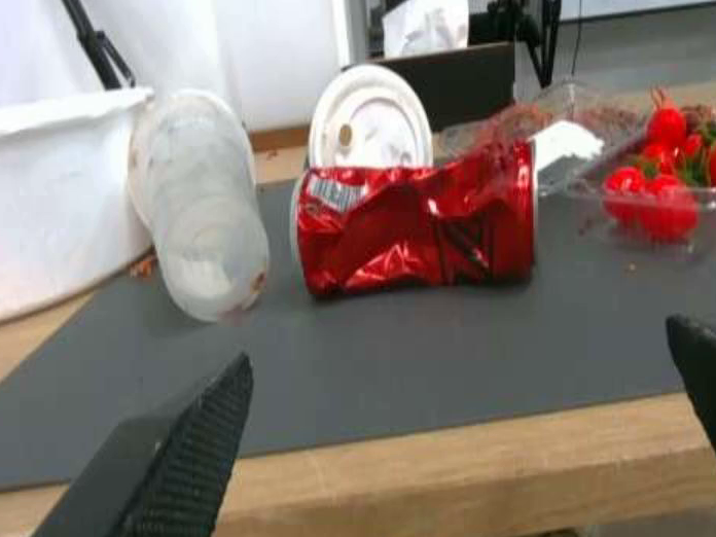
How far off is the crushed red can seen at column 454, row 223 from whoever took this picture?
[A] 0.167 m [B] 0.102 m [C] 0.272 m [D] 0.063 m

C

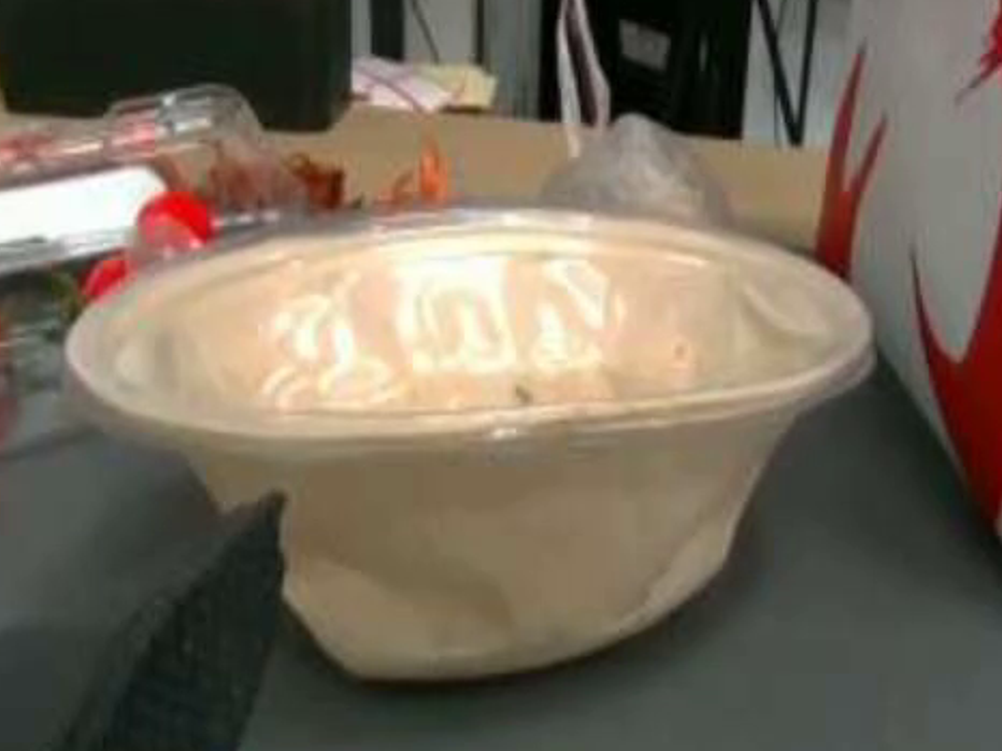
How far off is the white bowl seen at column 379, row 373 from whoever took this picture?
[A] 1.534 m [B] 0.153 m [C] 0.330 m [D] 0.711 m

C

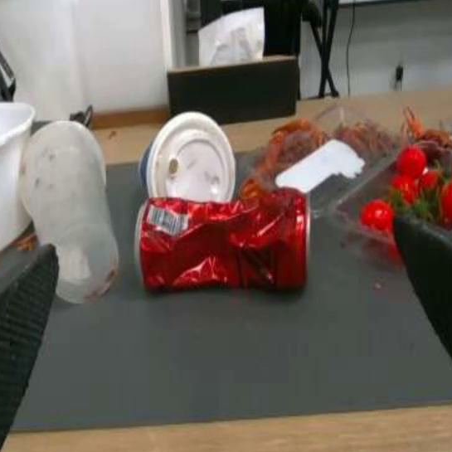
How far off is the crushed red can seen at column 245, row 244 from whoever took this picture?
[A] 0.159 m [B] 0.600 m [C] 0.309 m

C

